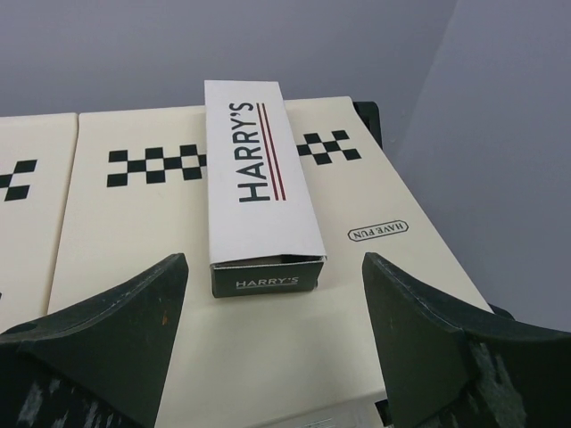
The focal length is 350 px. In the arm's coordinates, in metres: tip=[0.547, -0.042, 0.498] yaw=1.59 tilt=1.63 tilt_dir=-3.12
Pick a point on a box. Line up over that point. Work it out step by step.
Box: at (264, 236)
Spot straight below the gripper: (268, 313)
Offset right in the image ≈ -0.005 m
Offset up in the image ≈ 0.021 m
Image right, in the arm's axes = (cos(yaw), sin(yaw)) = (cos(1.59), sin(1.59)) = (-0.019, 1.000)
Image up, in the arm's axes = (-sin(yaw), cos(yaw)) = (-1.000, -0.019)
Move = offset right × image right + offset up × image up = -0.005 × (-0.019, 1.000) + 0.021 × (-1.000, -0.019) = (-0.021, -0.005) m
Target = tip + move = (0.547, -0.042) + (-0.021, -0.005) = (0.526, -0.047) m
Length of the move = √((-0.021)² + (-0.005)²) = 0.022 m
Already lined up (within 0.02 m)? 0.022 ≥ 0.02, so no
